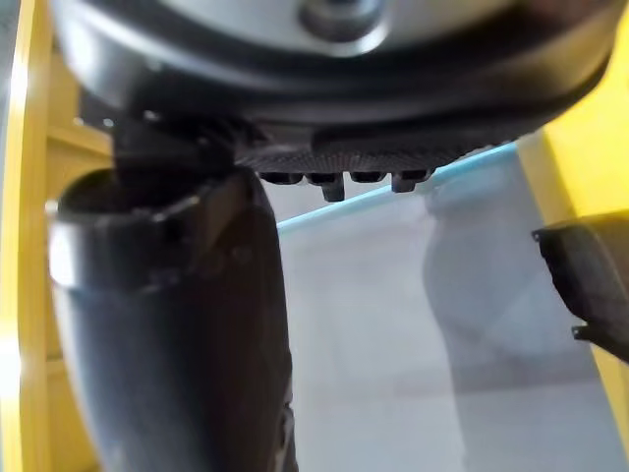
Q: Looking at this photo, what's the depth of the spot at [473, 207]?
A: It's 196 millimetres away.
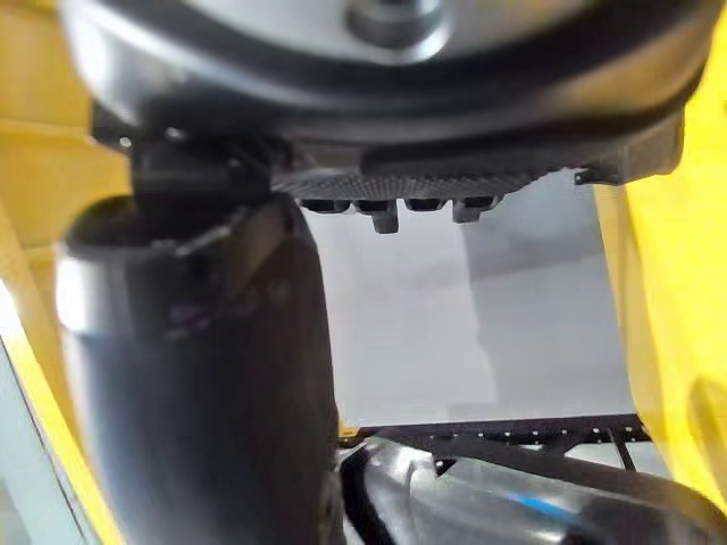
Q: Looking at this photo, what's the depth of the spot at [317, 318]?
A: It's 76 millimetres away.
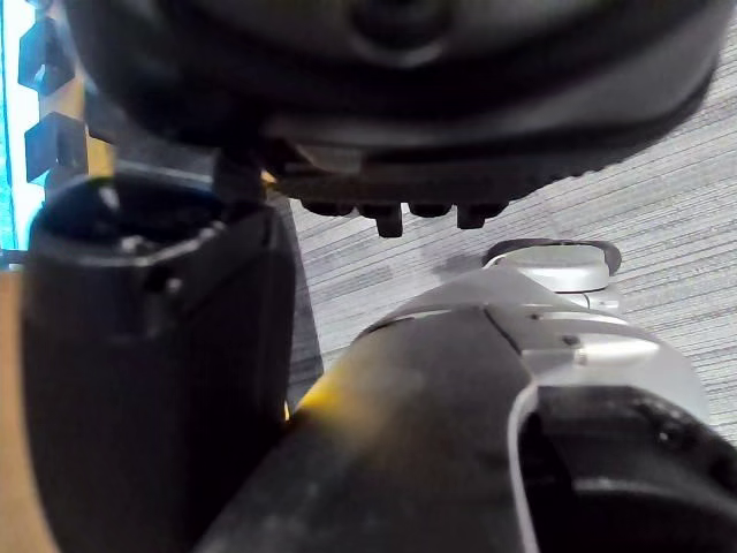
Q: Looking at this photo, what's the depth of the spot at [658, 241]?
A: It's 492 millimetres away.
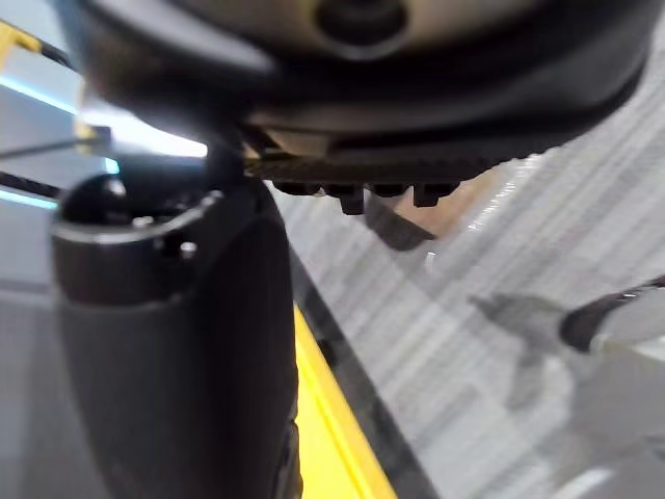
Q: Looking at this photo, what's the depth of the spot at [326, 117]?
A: It's 51 millimetres away.
